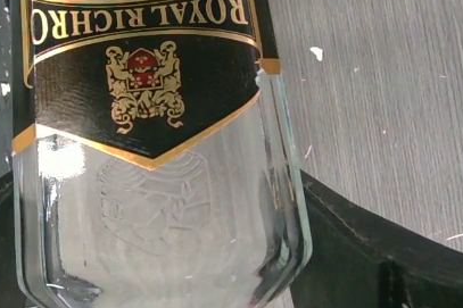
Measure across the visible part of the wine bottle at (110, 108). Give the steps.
True size ≈ 6.3 cm
Edge pixels: (14, 111), (286, 105)
Size in the image = √((286 − 14)² + (111 − 105)²) = 272 px
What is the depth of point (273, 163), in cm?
10.9
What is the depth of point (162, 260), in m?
0.102
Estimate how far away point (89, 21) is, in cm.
11.3
